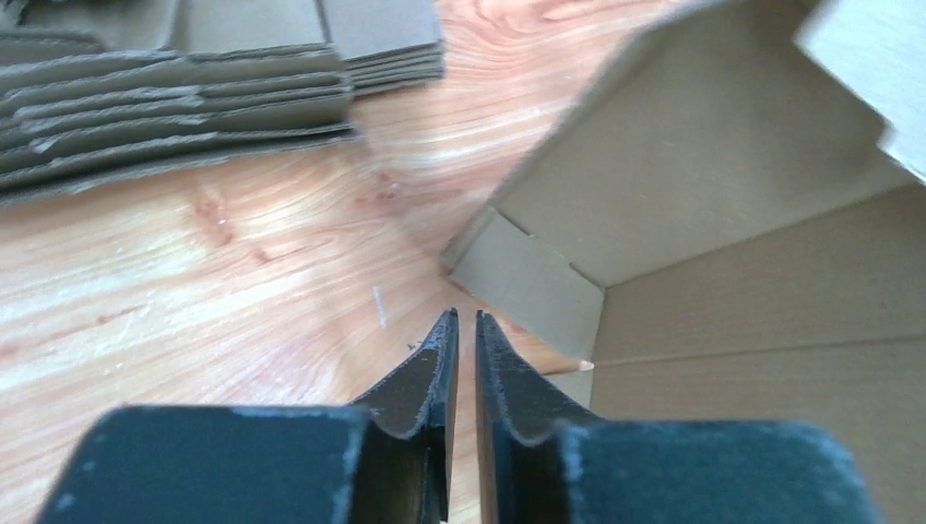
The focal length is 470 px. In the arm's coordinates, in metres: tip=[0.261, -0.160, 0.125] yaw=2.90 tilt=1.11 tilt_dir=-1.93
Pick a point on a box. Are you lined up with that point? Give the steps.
Box: at (696, 240)
Spot straight below the gripper: (417, 340)
Gap right in the image ≈ 0.121 m
Gap up in the image ≈ 0.045 m
Image right, in the arm's axes = (cos(yaw), sin(yaw)) = (cos(2.90), sin(2.90)) = (-0.971, 0.239)
Image up, in the arm's axes = (-sin(yaw), cos(yaw)) = (-0.239, -0.971)
Move = gap right * image right + gap up * image up = 0.121 * (-0.971, 0.239) + 0.045 * (-0.239, -0.971) = (-0.128, -0.015) m
Goal = tip + move = (0.261, -0.160) + (-0.128, -0.015) = (0.133, -0.175) m
Length of the move = sqrt((-0.128)^2 + (-0.015)^2) = 0.129 m
Lined up (within 0.02 m)? 0.129 >= 0.02, so no
